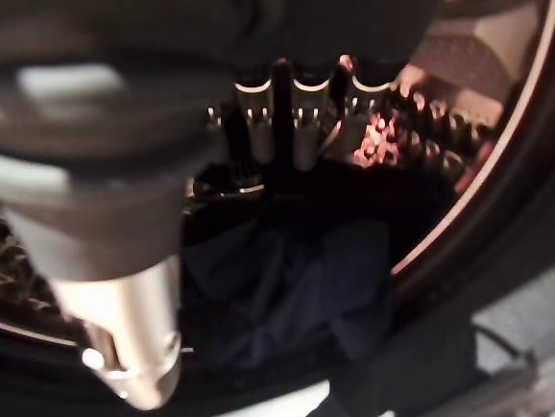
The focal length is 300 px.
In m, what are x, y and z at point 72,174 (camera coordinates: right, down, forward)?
(-0.036, -0.006, 0.052)

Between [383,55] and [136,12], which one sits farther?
[383,55]

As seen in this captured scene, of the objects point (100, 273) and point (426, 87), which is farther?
point (426, 87)

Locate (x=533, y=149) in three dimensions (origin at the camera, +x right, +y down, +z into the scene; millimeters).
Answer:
(119, -27, 148)

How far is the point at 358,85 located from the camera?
108 mm

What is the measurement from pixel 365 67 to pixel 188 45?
6.4cm

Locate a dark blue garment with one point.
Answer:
(291, 283)

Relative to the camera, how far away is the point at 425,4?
0.067 m

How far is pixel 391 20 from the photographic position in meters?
0.068

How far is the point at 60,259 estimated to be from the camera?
2.47 inches

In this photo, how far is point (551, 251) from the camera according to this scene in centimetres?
14.9

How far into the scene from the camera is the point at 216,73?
58 mm

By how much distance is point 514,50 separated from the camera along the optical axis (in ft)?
0.452

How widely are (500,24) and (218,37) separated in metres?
0.138

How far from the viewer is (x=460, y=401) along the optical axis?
16.0cm

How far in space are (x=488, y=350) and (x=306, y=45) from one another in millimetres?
175

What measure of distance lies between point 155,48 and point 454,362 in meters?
0.192

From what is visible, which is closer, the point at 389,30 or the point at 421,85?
the point at 389,30
